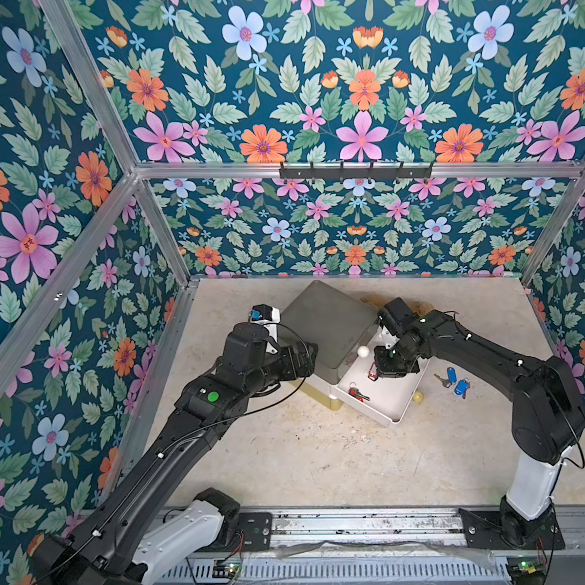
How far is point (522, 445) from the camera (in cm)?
53.0
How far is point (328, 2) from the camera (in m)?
0.69
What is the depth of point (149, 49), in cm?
75.6
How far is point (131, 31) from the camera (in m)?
0.73
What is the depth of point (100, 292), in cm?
85.8
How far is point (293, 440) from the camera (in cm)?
88.1
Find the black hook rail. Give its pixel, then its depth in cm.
(341, 172), 94.2 cm
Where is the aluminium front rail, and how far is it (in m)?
(321, 544), 0.738 m
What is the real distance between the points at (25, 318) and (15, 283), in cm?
6.6
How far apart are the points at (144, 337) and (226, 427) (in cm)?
66.9
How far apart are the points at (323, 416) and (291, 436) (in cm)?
9.3
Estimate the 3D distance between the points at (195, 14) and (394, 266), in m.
0.84
